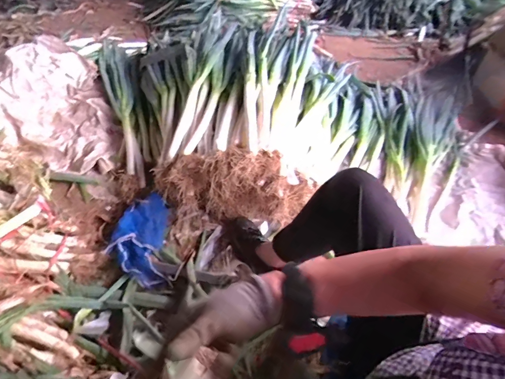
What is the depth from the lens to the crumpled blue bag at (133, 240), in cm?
89.3
